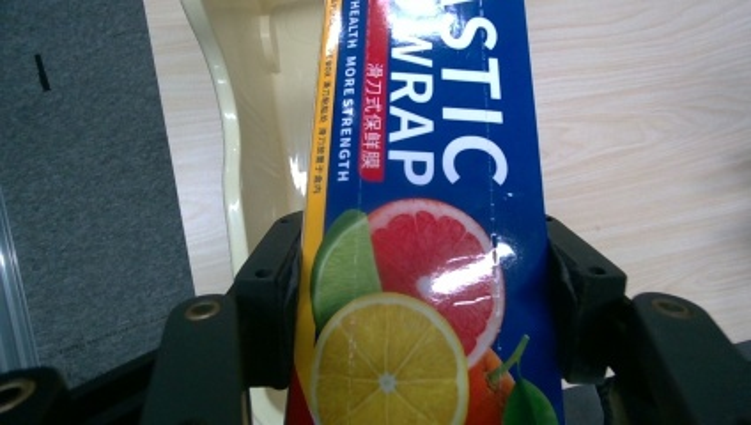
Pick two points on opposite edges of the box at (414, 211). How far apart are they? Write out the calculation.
Physical size ≈ 5.4 cm
Endpoints: (307, 211), (542, 211)
Size in pixels = 542 - 307 = 235 px
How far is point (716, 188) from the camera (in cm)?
41.7
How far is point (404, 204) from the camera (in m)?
0.09
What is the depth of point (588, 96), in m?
0.41
